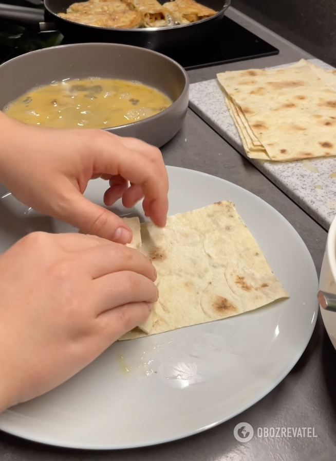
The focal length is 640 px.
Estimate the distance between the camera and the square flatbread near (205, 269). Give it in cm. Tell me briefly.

Its depth is about 52.0cm.

